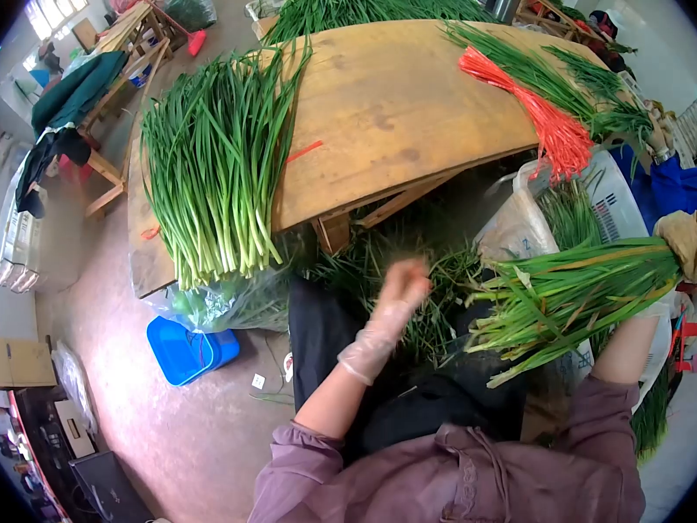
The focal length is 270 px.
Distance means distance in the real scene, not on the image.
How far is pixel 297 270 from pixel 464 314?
1.440ft

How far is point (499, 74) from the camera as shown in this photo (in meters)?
0.388

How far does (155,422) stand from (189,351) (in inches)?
17.65

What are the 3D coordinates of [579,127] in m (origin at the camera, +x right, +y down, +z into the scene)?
(0.513, -0.294, 0.369)

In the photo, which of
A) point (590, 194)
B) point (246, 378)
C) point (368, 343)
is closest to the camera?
point (368, 343)

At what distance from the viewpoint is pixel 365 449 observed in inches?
12.55

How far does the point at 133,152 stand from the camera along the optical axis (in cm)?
38.8

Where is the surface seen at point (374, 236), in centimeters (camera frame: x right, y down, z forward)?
(6.6, -6.2, 67.0)

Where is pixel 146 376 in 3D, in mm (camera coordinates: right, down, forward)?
(-869, 500, 831)

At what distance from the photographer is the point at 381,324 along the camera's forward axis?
1.102ft

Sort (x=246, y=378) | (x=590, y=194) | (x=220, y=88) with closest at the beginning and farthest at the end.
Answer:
(x=220, y=88) < (x=590, y=194) < (x=246, y=378)

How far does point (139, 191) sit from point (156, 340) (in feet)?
1.857

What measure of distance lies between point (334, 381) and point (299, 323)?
195mm

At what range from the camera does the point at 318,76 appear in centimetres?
40.3

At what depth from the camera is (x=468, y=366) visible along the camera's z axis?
0.436 meters

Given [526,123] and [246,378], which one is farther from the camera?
[246,378]

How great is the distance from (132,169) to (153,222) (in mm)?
164

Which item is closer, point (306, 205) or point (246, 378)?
point (306, 205)

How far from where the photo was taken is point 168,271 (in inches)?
12.92

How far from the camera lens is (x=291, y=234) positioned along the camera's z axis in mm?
656

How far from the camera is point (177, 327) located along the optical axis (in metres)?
0.847

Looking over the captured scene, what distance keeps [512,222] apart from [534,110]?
0.247 meters

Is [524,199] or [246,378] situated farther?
[246,378]
